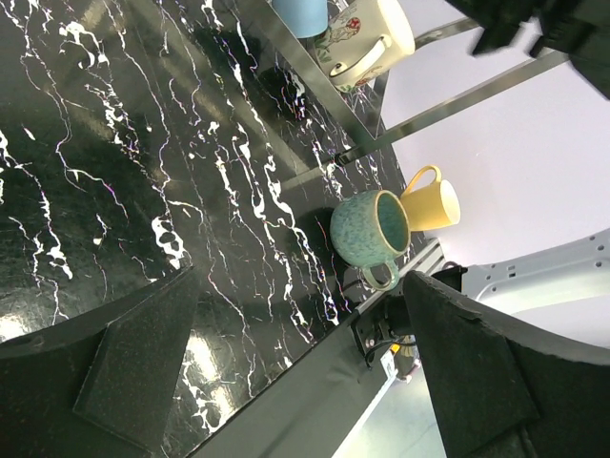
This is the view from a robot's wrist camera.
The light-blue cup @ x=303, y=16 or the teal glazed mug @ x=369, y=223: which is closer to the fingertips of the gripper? the teal glazed mug
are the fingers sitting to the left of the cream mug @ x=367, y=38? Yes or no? yes
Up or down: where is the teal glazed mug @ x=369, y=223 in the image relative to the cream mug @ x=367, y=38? down
